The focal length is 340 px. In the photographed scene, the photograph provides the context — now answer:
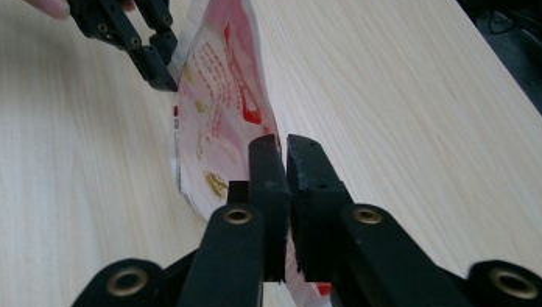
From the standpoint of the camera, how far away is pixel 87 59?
309 millimetres

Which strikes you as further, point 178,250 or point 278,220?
point 178,250

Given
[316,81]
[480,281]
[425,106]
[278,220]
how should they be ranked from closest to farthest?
[480,281], [278,220], [316,81], [425,106]

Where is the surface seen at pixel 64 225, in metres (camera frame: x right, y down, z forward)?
(-0.157, 0.055, 0.250)

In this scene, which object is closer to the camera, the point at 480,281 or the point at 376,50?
the point at 480,281

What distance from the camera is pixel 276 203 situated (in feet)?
0.26

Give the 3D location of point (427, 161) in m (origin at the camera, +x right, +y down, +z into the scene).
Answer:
(0.164, 0.008, 0.366)

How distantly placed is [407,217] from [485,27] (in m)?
1.59

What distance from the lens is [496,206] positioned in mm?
365

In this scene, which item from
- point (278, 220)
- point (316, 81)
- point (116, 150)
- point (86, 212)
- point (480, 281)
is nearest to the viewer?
point (480, 281)

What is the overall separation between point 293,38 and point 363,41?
9.1 centimetres

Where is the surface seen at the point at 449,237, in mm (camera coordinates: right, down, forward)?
(170, 80, 335)

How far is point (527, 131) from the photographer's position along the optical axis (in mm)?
425

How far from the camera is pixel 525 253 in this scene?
0.35 m

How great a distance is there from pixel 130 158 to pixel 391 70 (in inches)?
12.14

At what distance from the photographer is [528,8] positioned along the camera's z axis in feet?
5.29

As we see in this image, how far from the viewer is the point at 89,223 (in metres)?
0.26

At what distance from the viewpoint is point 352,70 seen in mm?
391

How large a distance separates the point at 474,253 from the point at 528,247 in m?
0.07

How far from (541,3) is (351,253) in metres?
2.06

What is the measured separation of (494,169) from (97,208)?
1.325ft

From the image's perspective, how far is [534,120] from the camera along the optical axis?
436 mm

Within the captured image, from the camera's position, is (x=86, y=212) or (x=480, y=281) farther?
(x=86, y=212)
